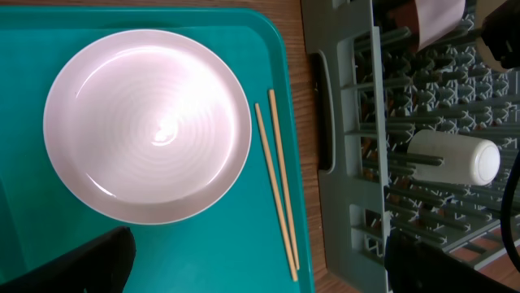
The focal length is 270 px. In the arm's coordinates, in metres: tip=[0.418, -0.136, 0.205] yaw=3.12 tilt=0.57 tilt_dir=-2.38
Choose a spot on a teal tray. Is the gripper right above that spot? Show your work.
Teal tray: at (215, 252)
Going straight down, the gripper lands at: (180, 167)
Gap right in the picture ~ 0.039 m
Gap up in the picture ~ -0.102 m
Picture right, in the arm's axes = (cos(yaw), sin(yaw)) = (cos(3.12), sin(3.12)) = (-1.000, 0.022)
Picture up, in the arm's axes = (-sin(yaw), cos(yaw)) = (-0.022, -1.000)
Move = gap right * picture right + gap up * picture up = 0.039 * (-1.000, 0.022) + (-0.102) * (-0.022, -1.000) = (-0.037, 0.103) m
Goal = tip + move = (0.418, -0.136) + (-0.037, 0.103) = (0.381, -0.033) m
Distance to move = sqrt((-0.037)**2 + 0.103**2) = 0.109 m
Lined up (within 0.02 m)? 0.109 >= 0.02, so no
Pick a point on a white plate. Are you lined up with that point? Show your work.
White plate: at (147, 116)
Going straight down, the gripper lands at: (180, 167)
Gap right in the picture ~ -0.031 m
Gap up in the picture ~ 0.051 m
Picture right, in the arm's axes = (cos(yaw), sin(yaw)) = (cos(3.12), sin(3.12)) = (-1.000, 0.022)
Picture up, in the arm's axes = (-sin(yaw), cos(yaw)) = (-0.022, -1.000)
Move = gap right * picture right + gap up * picture up = -0.031 * (-1.000, 0.022) + 0.051 * (-0.022, -1.000) = (0.030, -0.052) m
Goal = tip + move = (0.418, -0.136) + (0.030, -0.052) = (0.448, -0.188) m
Distance to move = sqrt(0.030**2 + (-0.052)**2) = 0.060 m
Lined up (within 0.02 m)? 0.060 >= 0.02, so no
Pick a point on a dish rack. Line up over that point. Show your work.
Dish rack: at (394, 93)
Going straight down, the gripper lands at: (180, 167)
Gap right in the picture ~ 0.306 m
Gap up in the picture ~ 0.098 m
Picture right, in the arm's axes = (cos(yaw), sin(yaw)) = (cos(3.12), sin(3.12)) = (-1.000, 0.022)
Picture up, in the arm's axes = (-sin(yaw), cos(yaw)) = (-0.022, -1.000)
Move = gap right * picture right + gap up * picture up = 0.306 * (-1.000, 0.022) + 0.098 * (-0.022, -1.000) = (-0.308, -0.091) m
Goal = tip + move = (0.418, -0.136) + (-0.308, -0.091) = (0.110, -0.227) m
Distance to move = sqrt((-0.308)**2 + (-0.091)**2) = 0.321 m
Lined up already (within 0.02 m)? 0.321 >= 0.02, so no
